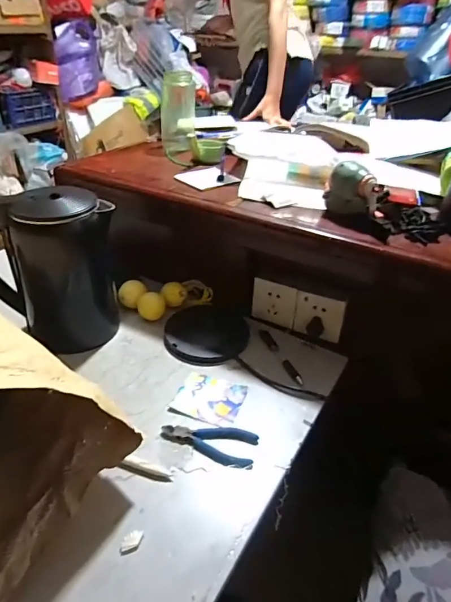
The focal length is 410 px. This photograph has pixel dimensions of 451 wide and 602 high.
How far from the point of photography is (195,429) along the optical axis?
56.8 cm

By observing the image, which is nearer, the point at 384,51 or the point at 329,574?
the point at 329,574

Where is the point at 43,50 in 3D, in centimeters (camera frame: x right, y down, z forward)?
(-95.1, -130.9, 217.2)

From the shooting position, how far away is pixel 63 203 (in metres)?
0.621

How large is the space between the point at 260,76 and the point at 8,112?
1.513 m

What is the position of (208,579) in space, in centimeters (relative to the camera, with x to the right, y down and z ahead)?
(-1.7, 28.4, 42.4)

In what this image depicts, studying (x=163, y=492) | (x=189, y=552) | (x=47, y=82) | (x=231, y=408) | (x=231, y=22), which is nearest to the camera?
(x=189, y=552)

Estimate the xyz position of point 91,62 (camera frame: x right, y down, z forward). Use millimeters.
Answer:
(-802, -1423, 2478)

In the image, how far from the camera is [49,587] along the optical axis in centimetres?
39.3

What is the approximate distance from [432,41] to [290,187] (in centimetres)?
209.1

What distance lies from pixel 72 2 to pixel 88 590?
2.802m

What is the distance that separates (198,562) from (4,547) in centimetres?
19.8

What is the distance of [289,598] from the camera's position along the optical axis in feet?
2.035

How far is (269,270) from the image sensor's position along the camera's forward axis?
2.548 ft

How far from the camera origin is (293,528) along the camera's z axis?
701mm

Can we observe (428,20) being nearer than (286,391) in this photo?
No

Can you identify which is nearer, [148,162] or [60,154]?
[148,162]

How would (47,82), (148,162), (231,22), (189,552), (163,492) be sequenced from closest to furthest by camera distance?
(189,552) → (163,492) → (148,162) → (231,22) → (47,82)

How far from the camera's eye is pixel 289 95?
4.453 feet

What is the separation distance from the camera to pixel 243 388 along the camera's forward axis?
64.0 cm

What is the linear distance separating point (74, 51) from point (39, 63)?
0.249 m

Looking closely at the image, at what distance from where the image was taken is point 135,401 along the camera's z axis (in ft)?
1.970

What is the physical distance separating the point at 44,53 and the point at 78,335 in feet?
7.021
